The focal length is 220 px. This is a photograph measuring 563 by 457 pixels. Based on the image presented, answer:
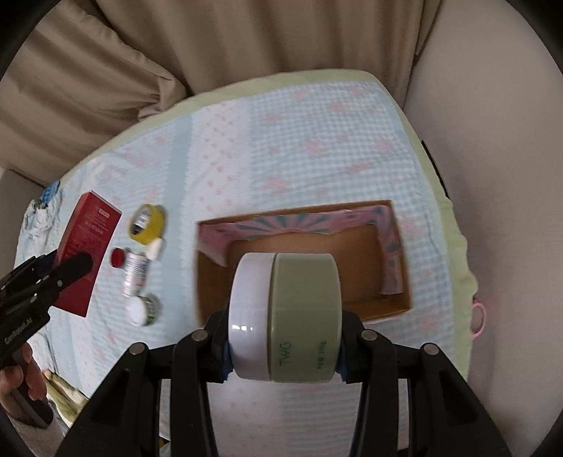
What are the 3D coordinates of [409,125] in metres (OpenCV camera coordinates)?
(0.325, -0.294, 0.422)

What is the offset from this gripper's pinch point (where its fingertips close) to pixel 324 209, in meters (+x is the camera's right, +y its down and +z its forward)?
(0.060, -0.082, 0.181)

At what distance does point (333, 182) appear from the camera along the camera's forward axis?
41.2 centimetres

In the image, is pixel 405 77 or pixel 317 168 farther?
pixel 405 77

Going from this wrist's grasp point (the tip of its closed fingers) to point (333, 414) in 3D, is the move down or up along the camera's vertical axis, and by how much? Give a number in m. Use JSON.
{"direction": "down", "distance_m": 0.288}

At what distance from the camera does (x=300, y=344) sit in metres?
0.075

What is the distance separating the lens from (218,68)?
1.758 feet

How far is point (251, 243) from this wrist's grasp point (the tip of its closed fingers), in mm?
285

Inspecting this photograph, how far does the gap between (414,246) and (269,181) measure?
0.320 m

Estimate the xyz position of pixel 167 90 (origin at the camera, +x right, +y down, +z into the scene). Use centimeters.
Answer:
(-38.6, -50.2, 51.6)

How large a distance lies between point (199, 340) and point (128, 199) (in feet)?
2.029

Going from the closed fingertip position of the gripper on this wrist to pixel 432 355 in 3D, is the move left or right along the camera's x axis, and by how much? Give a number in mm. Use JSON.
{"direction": "right", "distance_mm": 56}

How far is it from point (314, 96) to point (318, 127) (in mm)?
122

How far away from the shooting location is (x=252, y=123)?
48.6 centimetres

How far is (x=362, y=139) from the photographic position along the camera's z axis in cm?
42.6

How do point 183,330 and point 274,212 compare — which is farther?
point 183,330

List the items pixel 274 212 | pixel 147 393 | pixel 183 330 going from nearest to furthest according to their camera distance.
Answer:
pixel 147 393, pixel 274 212, pixel 183 330

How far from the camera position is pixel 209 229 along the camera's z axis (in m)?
0.347

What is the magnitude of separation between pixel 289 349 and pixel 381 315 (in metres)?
0.230

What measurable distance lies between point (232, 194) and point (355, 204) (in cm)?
26.2

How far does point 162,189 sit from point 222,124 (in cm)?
23.3

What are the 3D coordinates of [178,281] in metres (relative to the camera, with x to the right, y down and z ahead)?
(-0.224, 0.088, 0.420)

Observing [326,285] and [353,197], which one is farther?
[353,197]

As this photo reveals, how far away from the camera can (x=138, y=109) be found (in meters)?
0.617

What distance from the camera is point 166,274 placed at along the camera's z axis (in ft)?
1.407

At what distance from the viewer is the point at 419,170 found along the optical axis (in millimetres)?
382

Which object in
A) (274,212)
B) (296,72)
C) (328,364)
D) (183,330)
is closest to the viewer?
(328,364)
